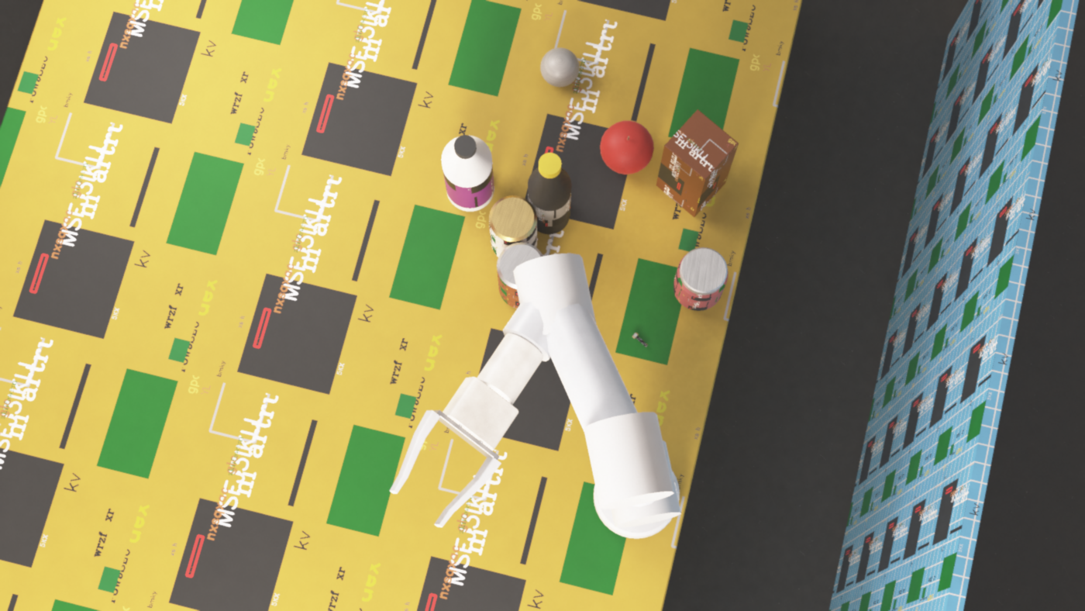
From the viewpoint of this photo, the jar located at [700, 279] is 2.42 meters away.
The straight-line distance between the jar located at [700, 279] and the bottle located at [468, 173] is 0.35 meters.
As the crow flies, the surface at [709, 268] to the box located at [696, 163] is 0.15 meters.
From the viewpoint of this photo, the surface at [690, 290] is 2.43 meters away.
